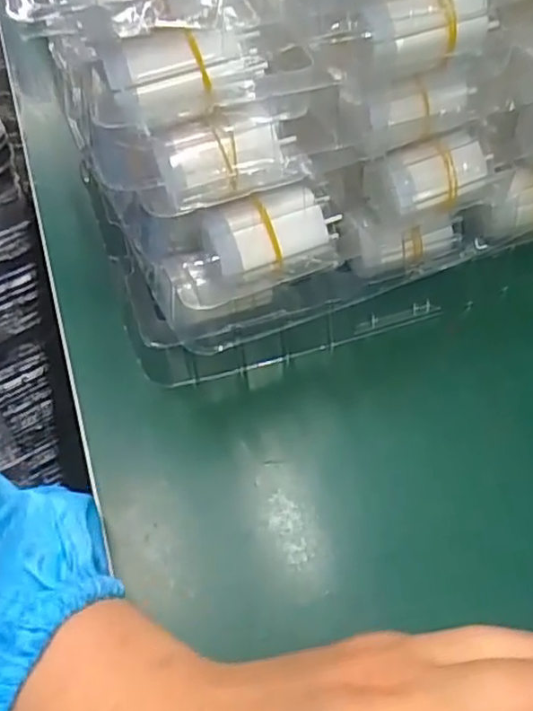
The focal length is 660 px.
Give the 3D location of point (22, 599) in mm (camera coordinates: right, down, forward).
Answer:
(-80, 80, 227)

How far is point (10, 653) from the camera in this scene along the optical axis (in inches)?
8.39

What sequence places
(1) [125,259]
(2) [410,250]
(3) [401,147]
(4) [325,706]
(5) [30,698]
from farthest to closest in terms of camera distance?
1. (1) [125,259]
2. (2) [410,250]
3. (3) [401,147]
4. (5) [30,698]
5. (4) [325,706]

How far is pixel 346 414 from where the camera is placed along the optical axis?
400 mm

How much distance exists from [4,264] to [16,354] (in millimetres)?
119

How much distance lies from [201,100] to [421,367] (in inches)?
7.96

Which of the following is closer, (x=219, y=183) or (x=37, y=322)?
(x=219, y=183)

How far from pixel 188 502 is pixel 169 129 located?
266 millimetres

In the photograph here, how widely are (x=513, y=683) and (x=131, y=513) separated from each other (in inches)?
12.96

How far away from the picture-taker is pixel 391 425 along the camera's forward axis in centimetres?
40.5

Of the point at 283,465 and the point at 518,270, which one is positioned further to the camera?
the point at 283,465

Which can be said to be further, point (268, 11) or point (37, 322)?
point (37, 322)

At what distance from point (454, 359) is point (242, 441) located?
0.14 meters

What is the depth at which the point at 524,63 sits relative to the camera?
0.31 meters

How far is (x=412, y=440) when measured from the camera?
410 millimetres

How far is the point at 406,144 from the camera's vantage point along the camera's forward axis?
1.041 ft

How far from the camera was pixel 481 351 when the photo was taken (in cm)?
38.0

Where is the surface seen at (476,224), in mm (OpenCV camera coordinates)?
(117, -73, 359)

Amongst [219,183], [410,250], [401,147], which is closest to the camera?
[219,183]

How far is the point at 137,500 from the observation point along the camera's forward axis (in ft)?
1.50

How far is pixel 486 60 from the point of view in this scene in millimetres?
295

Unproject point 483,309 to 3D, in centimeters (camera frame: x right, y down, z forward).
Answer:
(12.3, -2.6, 36.8)

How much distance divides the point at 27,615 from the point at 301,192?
20.5cm
